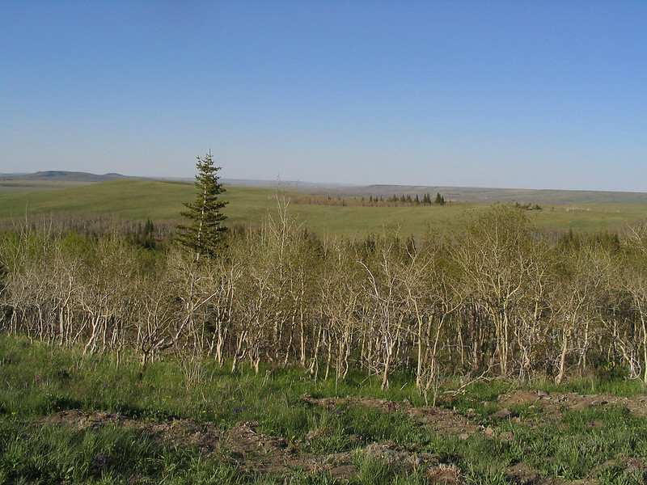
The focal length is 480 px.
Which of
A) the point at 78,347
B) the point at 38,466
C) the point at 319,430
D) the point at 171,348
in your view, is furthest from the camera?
the point at 171,348

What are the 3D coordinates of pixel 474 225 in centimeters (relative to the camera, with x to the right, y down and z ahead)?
(866, -100, 2731)

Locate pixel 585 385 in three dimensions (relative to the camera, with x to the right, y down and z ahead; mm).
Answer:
(7101, 3896, 12906)

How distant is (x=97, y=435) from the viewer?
5.71 meters

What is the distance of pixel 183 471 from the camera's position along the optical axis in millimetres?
5289

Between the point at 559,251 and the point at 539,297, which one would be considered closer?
the point at 539,297

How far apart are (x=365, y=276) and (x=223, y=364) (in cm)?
820

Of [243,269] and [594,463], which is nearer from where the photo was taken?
[594,463]

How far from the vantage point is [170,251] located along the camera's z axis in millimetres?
40594

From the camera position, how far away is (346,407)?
8.95 meters

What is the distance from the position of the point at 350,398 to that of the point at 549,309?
14.3 m

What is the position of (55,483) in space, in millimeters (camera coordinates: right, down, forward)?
(-2698, 2429, 4785)

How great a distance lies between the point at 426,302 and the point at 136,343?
399 inches

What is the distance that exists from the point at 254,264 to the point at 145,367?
29.3 feet

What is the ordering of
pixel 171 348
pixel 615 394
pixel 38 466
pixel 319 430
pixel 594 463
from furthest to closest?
1. pixel 171 348
2. pixel 615 394
3. pixel 319 430
4. pixel 594 463
5. pixel 38 466

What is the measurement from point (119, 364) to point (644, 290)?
17.0 meters

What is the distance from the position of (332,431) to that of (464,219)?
24988 millimetres

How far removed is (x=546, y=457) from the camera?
623 centimetres

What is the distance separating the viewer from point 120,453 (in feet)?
18.0

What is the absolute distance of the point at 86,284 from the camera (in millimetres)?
20625

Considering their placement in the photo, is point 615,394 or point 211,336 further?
point 211,336

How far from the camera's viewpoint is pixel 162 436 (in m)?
6.27

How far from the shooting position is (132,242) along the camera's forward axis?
203 feet
